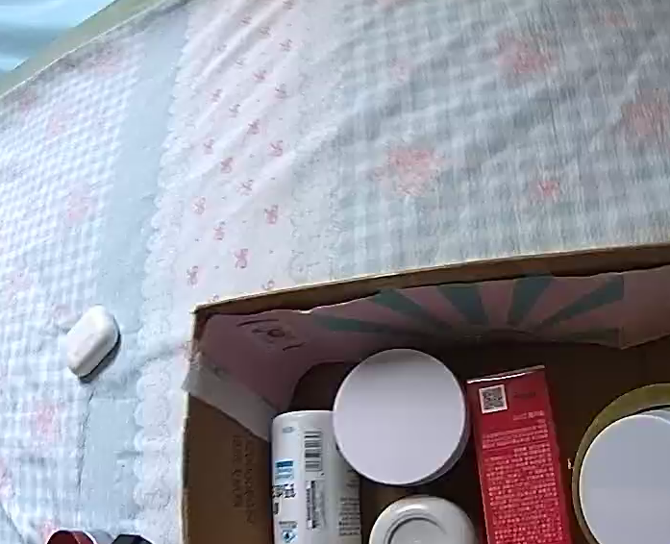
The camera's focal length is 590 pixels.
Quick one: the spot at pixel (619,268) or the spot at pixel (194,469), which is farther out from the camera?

The spot at pixel (194,469)

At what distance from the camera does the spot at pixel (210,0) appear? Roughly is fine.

About 60 centimeters

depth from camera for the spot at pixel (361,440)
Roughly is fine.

About 29 centimeters

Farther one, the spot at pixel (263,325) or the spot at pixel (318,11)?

The spot at pixel (318,11)

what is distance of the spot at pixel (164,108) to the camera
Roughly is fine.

About 56 centimeters

